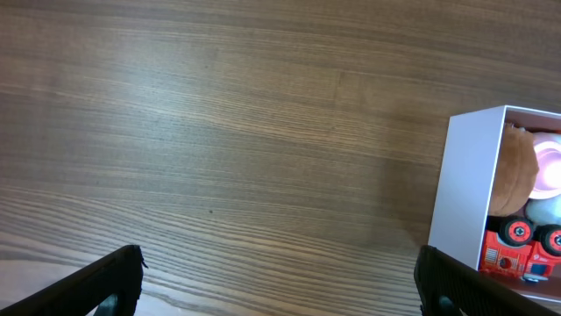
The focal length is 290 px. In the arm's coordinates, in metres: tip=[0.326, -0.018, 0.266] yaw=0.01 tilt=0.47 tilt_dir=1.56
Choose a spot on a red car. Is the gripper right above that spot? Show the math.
Red car: pixel (521, 253)
Going straight down, the gripper lands at: (277, 187)
Offset right in the picture ≈ 0.277 m
Offset up in the picture ≈ -0.068 m
Picture right, in the arm's axes = (cos(yaw), sin(yaw)) = (cos(0.01), sin(0.01)) = (1.000, 0.010)
Picture up, in the arm's axes = (-sin(yaw), cos(yaw)) = (-0.010, 1.000)
Move = offset right × picture right + offset up × picture up = 0.277 × (1.000, 0.010) + (-0.068) × (-0.010, 1.000) = (0.278, -0.065) m
Goal = tip + move = (0.326, -0.018) + (0.278, -0.065) = (0.604, -0.083) m
Distance to move = √(0.278² + (-0.065)²) = 0.285 m
Lined up (within 0.02 m)? 0.285 ≥ 0.02, so no
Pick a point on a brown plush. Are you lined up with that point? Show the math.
Brown plush: pixel (517, 166)
Going straight down, the gripper lands at: (277, 187)
Offset right in the picture ≈ 0.249 m
Offset up in the picture ≈ 0.031 m
Picture right, in the arm's axes = (cos(yaw), sin(yaw)) = (cos(0.01), sin(0.01)) = (1.000, 0.010)
Picture up, in the arm's axes = (-sin(yaw), cos(yaw)) = (-0.010, 1.000)
Move = offset right × picture right + offset up × picture up = 0.249 × (1.000, 0.010) + 0.031 × (-0.010, 1.000) = (0.249, 0.033) m
Goal = tip + move = (0.326, -0.018) + (0.249, 0.033) = (0.575, 0.015) m
Distance to move = √(0.249² + 0.033²) = 0.251 m
Lined up (within 0.02 m)? 0.251 ≥ 0.02, so no
